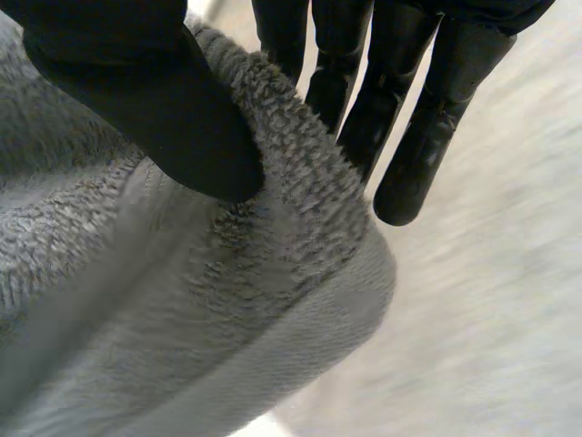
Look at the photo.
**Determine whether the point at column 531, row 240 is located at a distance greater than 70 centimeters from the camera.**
No

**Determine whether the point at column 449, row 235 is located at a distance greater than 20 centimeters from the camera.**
Yes

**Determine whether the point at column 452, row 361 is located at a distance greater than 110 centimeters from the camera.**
No

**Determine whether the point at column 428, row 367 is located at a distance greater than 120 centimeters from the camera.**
No

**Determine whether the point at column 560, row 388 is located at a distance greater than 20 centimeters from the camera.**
Yes

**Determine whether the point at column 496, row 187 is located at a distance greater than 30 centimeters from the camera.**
Yes

